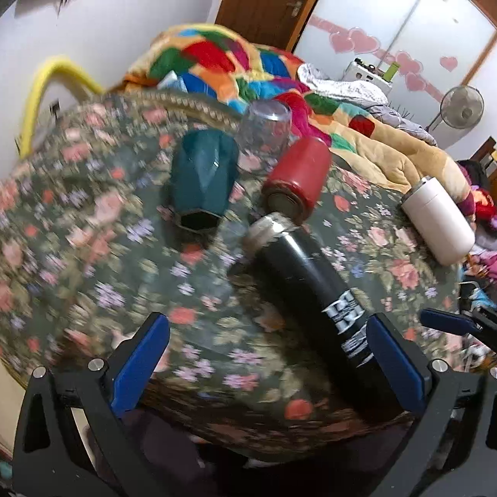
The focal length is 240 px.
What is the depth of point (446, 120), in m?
1.212
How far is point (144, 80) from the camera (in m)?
0.515
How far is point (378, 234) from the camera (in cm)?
30.6
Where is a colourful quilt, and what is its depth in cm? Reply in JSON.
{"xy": [252, 65], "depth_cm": 66.5}
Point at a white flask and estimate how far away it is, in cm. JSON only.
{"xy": [438, 221], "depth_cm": 28.8}
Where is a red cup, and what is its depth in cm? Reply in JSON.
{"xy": [298, 177], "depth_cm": 22.6}
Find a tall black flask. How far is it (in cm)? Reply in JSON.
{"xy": [317, 296], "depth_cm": 16.9}
